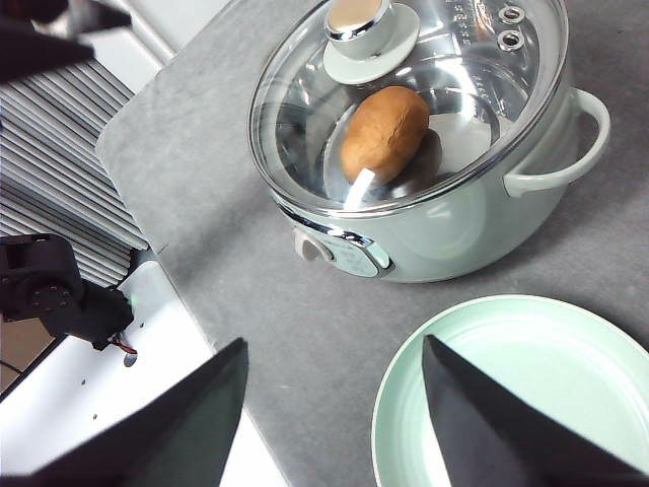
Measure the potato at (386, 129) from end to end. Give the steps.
Actual size ≈ 7.2 cm
Edges: (367, 168), (406, 89)
Size in pixels = √((406 − 367)² + (168 − 89)²) = 88 px
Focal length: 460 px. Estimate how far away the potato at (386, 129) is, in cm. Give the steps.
Depth = focal length × actual size / size in pixels = 460 × 7.2 / 88 = 37.6 cm
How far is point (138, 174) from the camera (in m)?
0.665
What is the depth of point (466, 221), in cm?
30.1
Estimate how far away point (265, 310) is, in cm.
46.4
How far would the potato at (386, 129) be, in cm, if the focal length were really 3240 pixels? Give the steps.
Depth = focal length × actual size / size in pixels = 3240 × 7.2 / 88 = 265.1 cm
